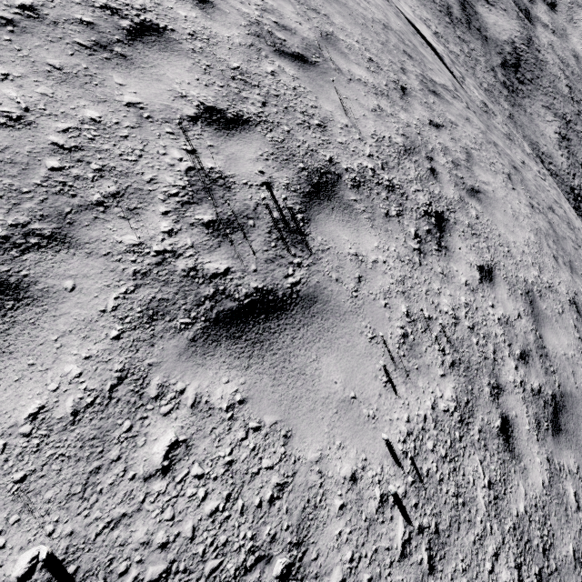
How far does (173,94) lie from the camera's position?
100 inches

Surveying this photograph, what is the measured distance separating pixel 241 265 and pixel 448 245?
3268mm

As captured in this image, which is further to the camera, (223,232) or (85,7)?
(85,7)

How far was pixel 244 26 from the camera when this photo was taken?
12.3 feet

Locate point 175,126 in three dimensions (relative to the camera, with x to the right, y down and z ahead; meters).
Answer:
(-0.96, -1.36, 2.40)

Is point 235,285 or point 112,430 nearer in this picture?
point 112,430

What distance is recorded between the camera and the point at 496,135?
45.9 ft

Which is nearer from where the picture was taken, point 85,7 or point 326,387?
point 326,387

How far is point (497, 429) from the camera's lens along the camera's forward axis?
112 inches

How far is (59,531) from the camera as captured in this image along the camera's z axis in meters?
1.16

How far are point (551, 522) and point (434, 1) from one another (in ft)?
200

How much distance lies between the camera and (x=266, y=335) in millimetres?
2020

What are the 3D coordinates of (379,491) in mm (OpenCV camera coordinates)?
(589, 1332, 1933)

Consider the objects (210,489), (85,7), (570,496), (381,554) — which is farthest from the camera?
(570,496)

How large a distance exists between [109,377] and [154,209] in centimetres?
113

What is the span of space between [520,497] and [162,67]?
16.4 feet

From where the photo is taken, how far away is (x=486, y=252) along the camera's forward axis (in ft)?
15.4

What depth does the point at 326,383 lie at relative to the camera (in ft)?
6.86

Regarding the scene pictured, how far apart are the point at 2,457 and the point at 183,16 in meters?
4.07

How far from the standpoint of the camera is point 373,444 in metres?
2.07

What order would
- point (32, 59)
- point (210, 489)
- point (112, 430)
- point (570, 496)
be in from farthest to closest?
point (570, 496), point (32, 59), point (210, 489), point (112, 430)

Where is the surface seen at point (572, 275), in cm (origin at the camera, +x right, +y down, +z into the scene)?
(673, -36, 696)

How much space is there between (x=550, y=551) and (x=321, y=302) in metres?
2.92
